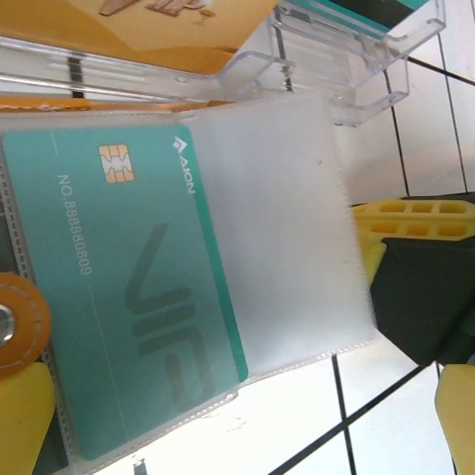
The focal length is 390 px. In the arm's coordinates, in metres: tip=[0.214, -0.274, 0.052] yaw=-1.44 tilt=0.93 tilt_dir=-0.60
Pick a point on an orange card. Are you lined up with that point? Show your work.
Orange card: pixel (172, 30)
Going straight down, the gripper lands at: (179, 369)
Gap right in the image ≈ -0.012 m
Gap up in the image ≈ 0.101 m
Image right, in the arm's axes = (cos(yaw), sin(yaw)) = (cos(-1.44), sin(-1.44)) = (0.130, -0.991)
Image up, in the arm's axes = (-sin(yaw), cos(yaw)) = (0.991, 0.130)
Move = gap right · image right + gap up · image up = -0.012 · (0.130, -0.991) + 0.101 · (0.991, 0.130) = (0.099, 0.025) m
Goal = tip + move = (0.214, -0.274) + (0.099, 0.025) = (0.313, -0.249) m
Length of the move = √(0.099² + 0.025²) = 0.102 m
Lined up (within 0.02 m)? 0.102 ≥ 0.02, so no
